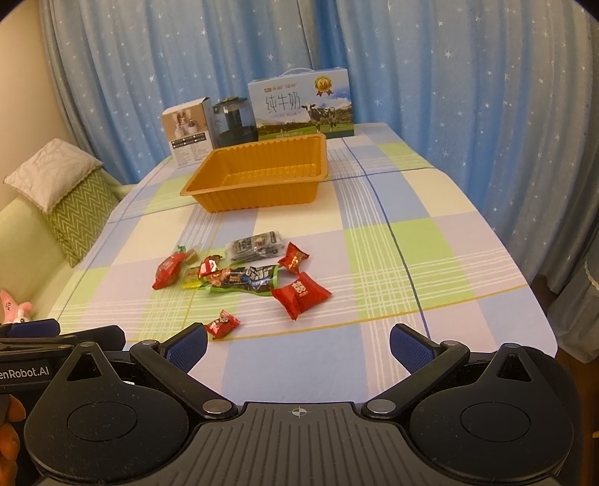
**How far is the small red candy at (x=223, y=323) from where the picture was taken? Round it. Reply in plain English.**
Around 31 centimetres.

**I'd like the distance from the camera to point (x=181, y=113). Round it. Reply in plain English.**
About 68 centimetres.

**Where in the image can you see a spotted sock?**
I can't find the spotted sock in this picture.

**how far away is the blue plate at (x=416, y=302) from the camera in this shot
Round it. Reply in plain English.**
I don't see the blue plate anywhere in the frame.

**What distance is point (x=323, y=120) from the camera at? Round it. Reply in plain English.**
I'd say 72 centimetres.

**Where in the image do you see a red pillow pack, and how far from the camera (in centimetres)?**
(x=300, y=295), 31 centimetres

